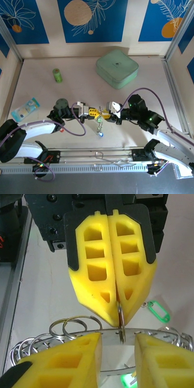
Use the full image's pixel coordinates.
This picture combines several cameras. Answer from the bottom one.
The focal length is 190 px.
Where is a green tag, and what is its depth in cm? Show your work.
Position in the image: (158, 312)
Edges: (149, 301), (168, 321)
Size in the image = sqrt((168 - 149)^2 + (321 - 301)^2) = 28 px
Real size: about 4.8 cm
Distance = focal length * real size / size in the image = 190 * 4.8 / 28 = 32.6 cm
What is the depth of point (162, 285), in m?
0.387
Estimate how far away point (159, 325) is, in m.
0.329
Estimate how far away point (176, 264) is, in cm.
43.2
